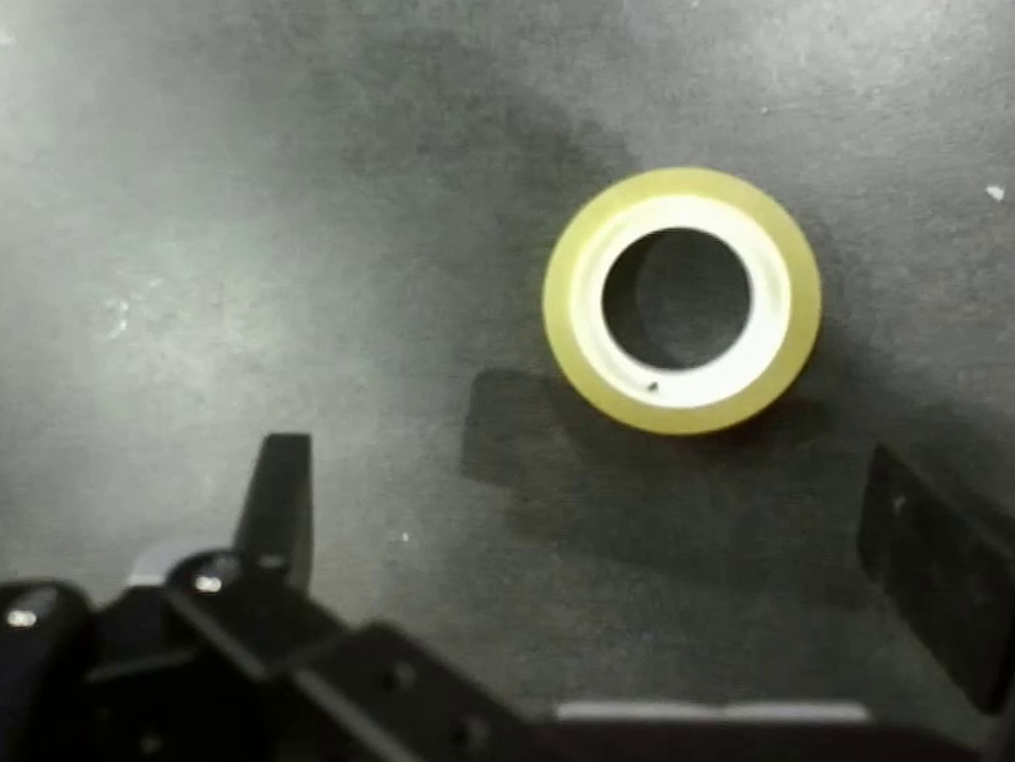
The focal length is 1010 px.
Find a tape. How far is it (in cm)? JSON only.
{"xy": [663, 400], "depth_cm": 17.8}
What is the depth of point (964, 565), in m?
0.132
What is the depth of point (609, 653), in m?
0.194
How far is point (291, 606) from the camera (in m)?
0.108
